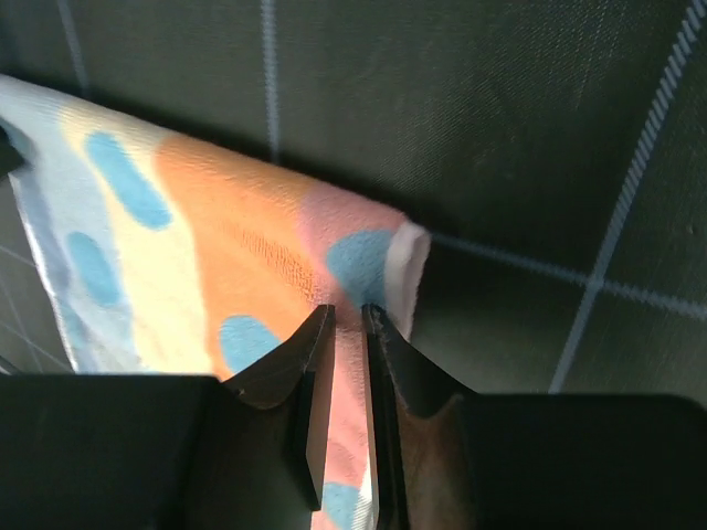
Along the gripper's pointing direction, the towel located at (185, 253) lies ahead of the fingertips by 41 millimetres.
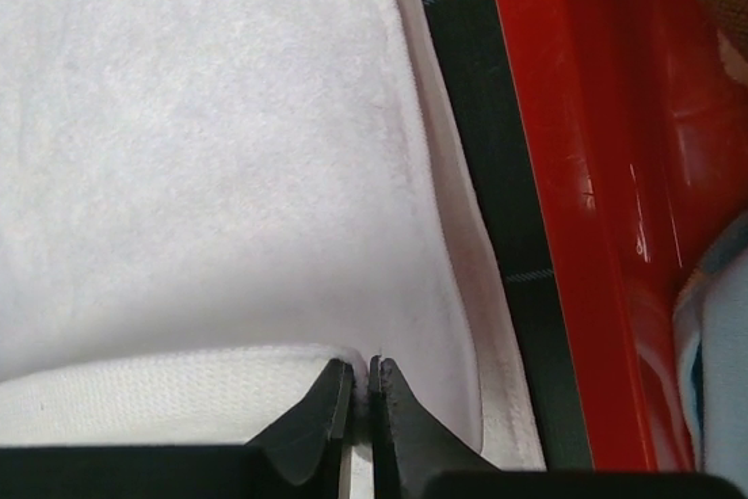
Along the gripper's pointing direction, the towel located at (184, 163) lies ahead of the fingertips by 140 millimetres.
